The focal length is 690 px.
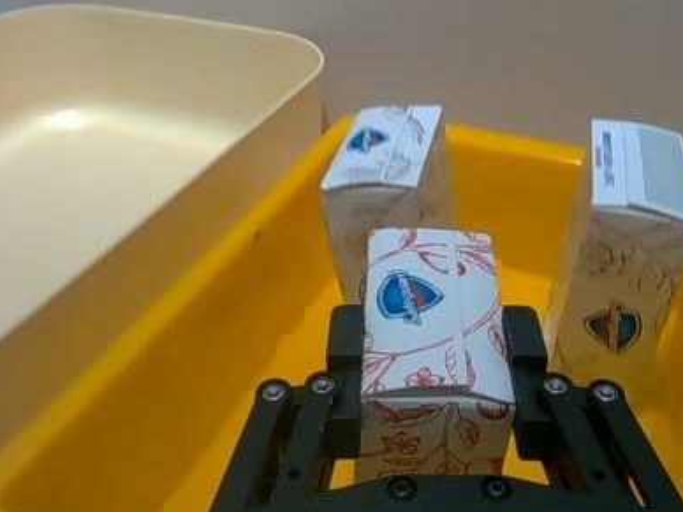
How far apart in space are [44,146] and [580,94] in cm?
34.6

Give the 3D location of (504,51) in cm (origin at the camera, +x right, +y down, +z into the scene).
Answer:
(8.7, -10.9, 35.8)

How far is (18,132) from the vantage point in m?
0.478

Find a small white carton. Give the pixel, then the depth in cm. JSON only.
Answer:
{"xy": [433, 335], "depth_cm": 16.0}

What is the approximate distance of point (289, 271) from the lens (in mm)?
305

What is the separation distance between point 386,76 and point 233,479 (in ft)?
1.006

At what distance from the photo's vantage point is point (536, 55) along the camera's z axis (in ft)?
1.151

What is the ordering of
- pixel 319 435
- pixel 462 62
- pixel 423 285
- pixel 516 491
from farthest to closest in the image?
1. pixel 462 62
2. pixel 423 285
3. pixel 319 435
4. pixel 516 491

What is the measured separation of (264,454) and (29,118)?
420 millimetres

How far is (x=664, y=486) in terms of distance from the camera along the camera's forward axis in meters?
0.129

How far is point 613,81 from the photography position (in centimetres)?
34.1

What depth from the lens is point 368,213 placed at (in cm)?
23.4

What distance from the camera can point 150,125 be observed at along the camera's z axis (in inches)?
18.85

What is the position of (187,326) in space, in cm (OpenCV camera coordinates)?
(-5.2, 2.4, 24.3)

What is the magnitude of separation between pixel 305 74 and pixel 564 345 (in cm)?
22.7

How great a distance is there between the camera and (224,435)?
278mm

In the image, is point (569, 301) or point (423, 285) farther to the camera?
point (569, 301)

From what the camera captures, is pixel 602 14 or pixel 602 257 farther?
pixel 602 14
